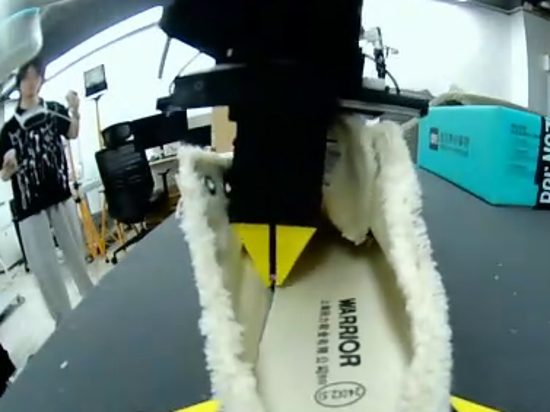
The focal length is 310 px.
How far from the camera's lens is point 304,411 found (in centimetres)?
7.3

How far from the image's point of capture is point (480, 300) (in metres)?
0.156

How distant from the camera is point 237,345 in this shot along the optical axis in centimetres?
7.6

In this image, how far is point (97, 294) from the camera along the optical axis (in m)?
0.242

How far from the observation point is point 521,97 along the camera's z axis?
9.350 feet

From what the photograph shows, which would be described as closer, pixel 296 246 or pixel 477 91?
pixel 296 246

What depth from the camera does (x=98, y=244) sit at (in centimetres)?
275.4

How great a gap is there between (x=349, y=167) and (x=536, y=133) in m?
0.376

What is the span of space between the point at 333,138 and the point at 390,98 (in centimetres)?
3.4

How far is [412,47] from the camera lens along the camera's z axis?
2.988m

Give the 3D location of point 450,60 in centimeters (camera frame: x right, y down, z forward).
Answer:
(190.6, -189.4, 296.1)

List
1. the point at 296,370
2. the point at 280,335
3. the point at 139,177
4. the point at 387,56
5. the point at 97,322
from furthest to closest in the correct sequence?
the point at 139,177 → the point at 387,56 → the point at 97,322 → the point at 280,335 → the point at 296,370

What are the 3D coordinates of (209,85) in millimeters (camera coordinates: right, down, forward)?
(-32, -57, 134)

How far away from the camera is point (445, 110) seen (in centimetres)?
49.3

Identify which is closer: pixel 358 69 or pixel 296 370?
pixel 296 370

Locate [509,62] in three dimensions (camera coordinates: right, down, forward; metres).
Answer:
(2.736, -2.109, 2.770)

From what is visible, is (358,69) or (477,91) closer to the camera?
(358,69)

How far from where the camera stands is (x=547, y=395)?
75 millimetres

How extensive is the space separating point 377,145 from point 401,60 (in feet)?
11.890

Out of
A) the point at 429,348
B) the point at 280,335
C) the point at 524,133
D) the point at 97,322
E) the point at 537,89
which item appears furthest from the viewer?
the point at 537,89

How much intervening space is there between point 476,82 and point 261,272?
4.037 metres

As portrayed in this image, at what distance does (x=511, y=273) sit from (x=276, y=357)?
0.651 feet

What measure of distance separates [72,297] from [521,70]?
4.947 m
